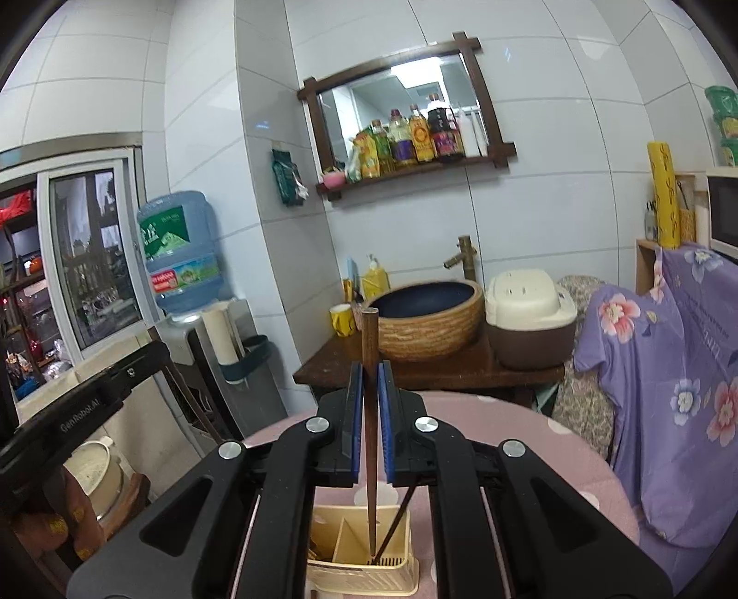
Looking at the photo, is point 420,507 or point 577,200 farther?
point 577,200

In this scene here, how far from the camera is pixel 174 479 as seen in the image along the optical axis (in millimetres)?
759

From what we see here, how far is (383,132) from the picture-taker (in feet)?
2.960

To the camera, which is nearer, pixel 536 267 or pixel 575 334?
pixel 575 334

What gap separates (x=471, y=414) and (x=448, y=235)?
2.260 ft

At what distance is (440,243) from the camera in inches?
40.74

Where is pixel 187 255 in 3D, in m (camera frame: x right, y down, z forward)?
(-0.559, -0.127, 0.731)

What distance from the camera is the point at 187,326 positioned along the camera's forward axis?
27.71 inches

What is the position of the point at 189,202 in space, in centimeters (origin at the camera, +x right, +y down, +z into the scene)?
(-56.4, -29.7, 72.3)

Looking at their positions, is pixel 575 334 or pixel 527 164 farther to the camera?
pixel 527 164

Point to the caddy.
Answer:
(360,549)

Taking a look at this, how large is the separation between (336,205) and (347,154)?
22.0cm

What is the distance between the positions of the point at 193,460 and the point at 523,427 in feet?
3.966

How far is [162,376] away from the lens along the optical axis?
32.65 inches

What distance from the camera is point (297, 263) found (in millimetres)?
961

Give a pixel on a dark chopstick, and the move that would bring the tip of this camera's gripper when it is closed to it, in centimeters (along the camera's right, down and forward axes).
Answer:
(397,521), offset (2.5, 17.7, 7.8)

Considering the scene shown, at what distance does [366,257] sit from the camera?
1156mm

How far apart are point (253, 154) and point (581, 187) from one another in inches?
45.09

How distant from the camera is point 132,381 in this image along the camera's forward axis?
11.5 centimetres
